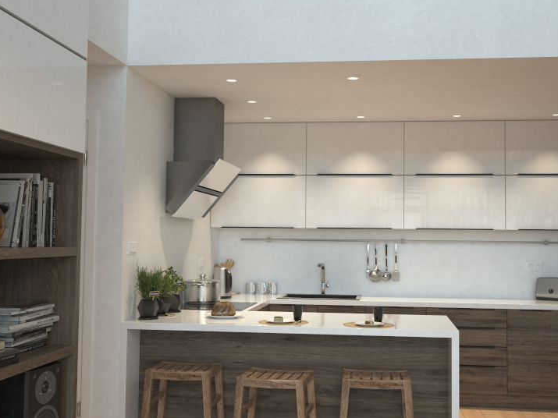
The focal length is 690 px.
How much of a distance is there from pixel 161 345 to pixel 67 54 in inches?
86.9

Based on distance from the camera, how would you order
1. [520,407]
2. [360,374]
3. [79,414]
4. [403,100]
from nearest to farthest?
[360,374], [79,414], [403,100], [520,407]

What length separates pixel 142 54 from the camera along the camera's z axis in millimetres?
4224

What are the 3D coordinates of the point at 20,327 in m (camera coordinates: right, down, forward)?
(-0.93, 0.43, 2.52)

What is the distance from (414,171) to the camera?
5.99 meters

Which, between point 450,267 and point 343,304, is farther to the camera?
point 450,267

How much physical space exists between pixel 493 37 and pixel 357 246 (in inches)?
111

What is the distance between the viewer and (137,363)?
14.2 feet

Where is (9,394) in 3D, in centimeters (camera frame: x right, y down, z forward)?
(-99, 68, 258)

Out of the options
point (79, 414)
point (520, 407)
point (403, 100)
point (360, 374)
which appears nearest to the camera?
point (360, 374)

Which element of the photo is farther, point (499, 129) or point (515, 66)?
point (499, 129)

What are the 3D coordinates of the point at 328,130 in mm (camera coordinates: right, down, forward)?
(437, -696, 6125)

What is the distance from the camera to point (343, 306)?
18.9ft

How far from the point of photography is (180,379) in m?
3.95

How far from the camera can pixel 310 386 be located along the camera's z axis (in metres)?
3.98

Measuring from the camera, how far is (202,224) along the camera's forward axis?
5993 mm

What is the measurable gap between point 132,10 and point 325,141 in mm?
2367

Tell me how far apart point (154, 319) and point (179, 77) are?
5.11ft

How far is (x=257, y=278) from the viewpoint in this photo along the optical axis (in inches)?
255

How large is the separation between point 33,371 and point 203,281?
2.68 m

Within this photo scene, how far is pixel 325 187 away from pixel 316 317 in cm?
183

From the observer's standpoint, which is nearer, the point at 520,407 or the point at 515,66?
the point at 515,66

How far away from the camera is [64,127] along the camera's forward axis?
2.67 meters
